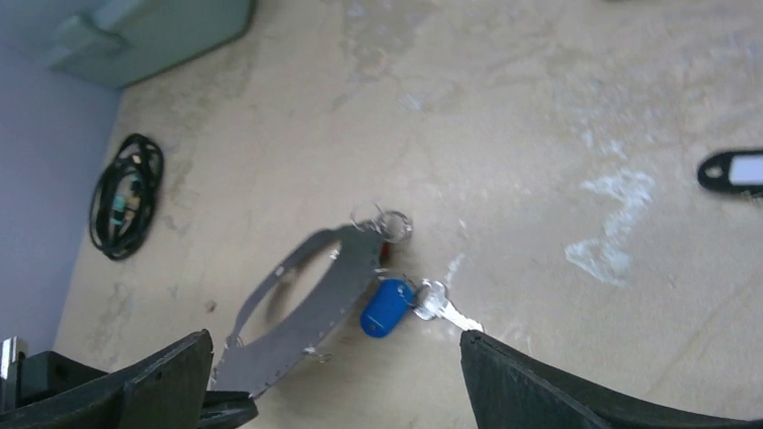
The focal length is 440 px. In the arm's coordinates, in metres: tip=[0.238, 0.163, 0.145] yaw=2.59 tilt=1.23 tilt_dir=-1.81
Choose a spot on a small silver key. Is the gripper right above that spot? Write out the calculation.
Small silver key: at (436, 306)
Going straight down, the gripper lands at: (498, 348)
Offset right in the picture ~ -0.036 m
Offset up in the picture ~ 0.028 m
Picture right, in the arm's axes = (cos(yaw), sin(yaw)) = (cos(2.59), sin(2.59)) = (-0.852, 0.524)
Picture up, in the arm's axes = (-sin(yaw), cos(yaw)) = (-0.524, -0.852)
Move = offset right * picture right + offset up * picture up = -0.036 * (-0.852, 0.524) + 0.028 * (-0.524, -0.852) = (0.016, -0.043) m
New position = tip + move = (0.238, 0.163) + (0.016, -0.043) = (0.254, 0.120) m
Length of the move = sqrt(0.016**2 + (-0.043)**2) = 0.046 m
Lined up (within 0.02 m)? 0.046 >= 0.02, so no
